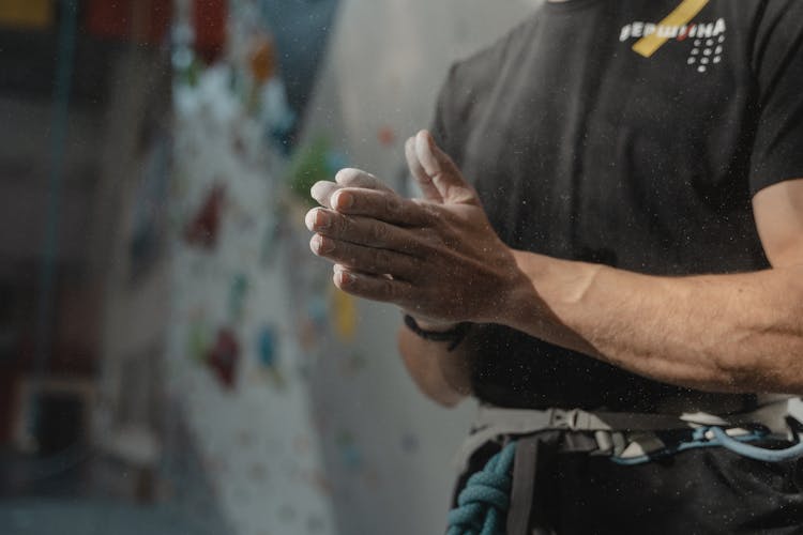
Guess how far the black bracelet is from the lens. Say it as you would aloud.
one hundred twenty-six centimetres
